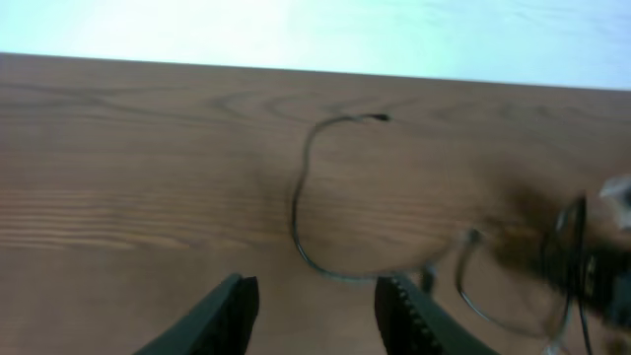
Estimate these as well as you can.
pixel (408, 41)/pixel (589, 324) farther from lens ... pixel (408, 41)
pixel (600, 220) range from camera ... 19.5 inches
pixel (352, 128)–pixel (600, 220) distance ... 16.3 inches
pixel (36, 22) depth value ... 19.9 inches
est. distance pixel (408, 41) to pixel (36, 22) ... 24.4 inches
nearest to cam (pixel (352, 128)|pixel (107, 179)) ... pixel (107, 179)
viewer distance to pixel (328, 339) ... 13.9 inches
